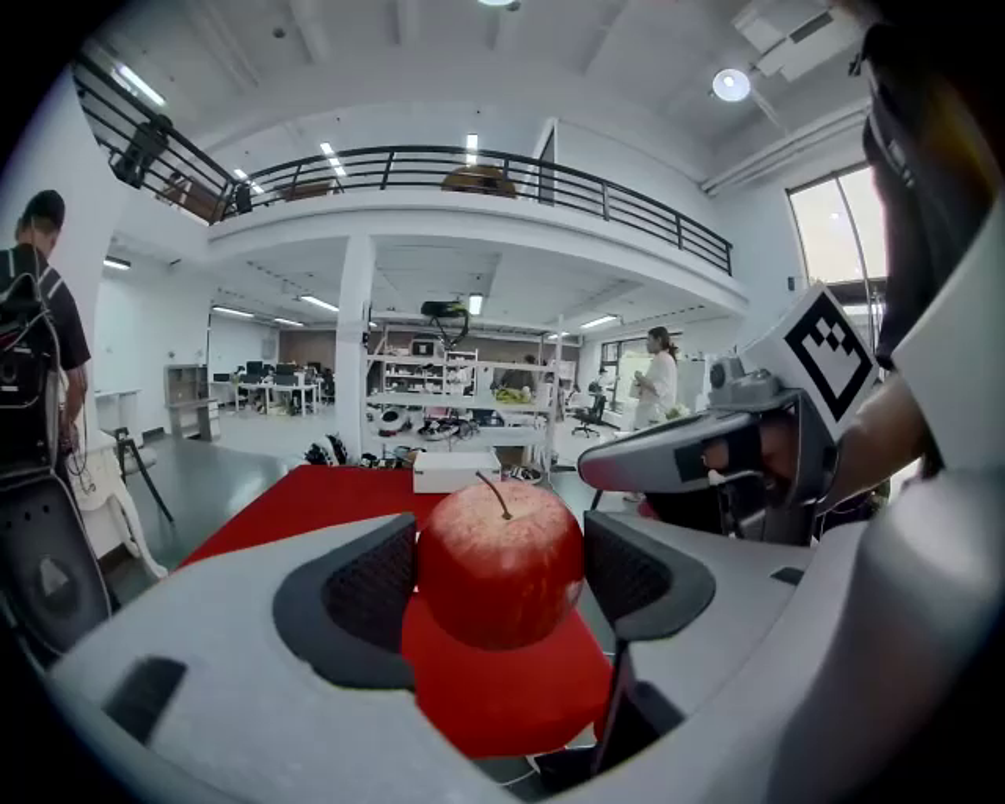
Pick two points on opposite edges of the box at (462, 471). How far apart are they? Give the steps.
Physical span ≈ 24.2 cm
Edges: (413, 474), (500, 470)
Apparent span = √((500 − 413)² + (474 − 470)²) = 87 px
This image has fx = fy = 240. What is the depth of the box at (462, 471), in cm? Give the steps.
Distance = focal length × physical span ÷ apparent span = 240 × 24.2 ÷ 87 = 66.8 cm
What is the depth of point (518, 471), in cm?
216.2
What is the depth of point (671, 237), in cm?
257.4
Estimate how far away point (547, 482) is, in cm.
229.5
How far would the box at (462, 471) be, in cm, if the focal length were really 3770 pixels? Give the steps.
Distance = focal length × physical span ÷ apparent span = 3770 × 24.2 ÷ 87 = 1048.7 cm
